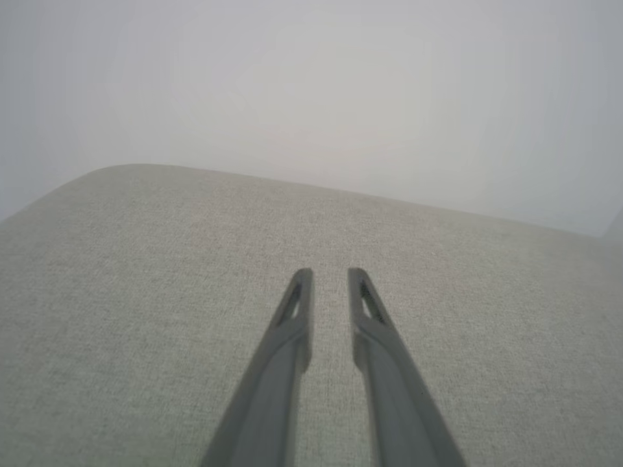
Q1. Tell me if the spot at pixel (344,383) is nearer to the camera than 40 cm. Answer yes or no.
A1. Yes

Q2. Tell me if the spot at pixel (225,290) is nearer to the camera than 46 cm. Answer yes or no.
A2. Yes

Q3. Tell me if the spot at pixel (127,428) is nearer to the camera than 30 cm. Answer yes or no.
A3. Yes

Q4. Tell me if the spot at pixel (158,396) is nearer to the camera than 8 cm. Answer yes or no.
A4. No

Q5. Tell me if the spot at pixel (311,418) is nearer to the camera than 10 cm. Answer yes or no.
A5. No

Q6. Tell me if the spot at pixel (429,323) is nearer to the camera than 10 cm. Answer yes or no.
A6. No

